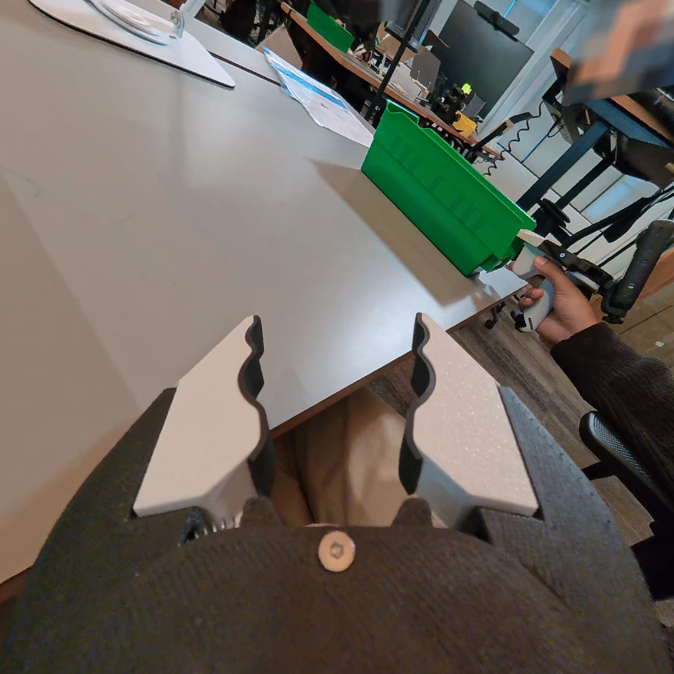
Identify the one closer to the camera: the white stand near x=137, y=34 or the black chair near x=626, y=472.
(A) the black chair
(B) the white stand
A
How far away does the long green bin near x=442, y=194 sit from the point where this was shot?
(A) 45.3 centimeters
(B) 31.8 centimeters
A
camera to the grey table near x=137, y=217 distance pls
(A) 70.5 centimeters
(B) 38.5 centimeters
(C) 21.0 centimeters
C
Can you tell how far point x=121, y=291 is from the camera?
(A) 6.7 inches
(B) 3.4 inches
A
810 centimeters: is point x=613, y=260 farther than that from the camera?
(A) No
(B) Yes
A
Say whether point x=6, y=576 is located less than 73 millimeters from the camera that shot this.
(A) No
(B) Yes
A
